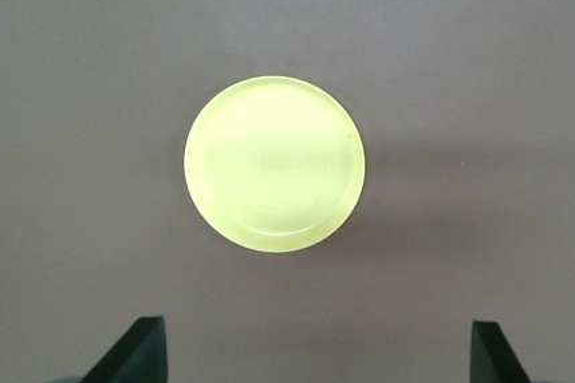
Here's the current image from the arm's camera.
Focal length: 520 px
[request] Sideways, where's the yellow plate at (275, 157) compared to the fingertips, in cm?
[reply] 7.2 cm to the left
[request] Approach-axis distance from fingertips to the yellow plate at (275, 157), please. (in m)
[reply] 0.387 m
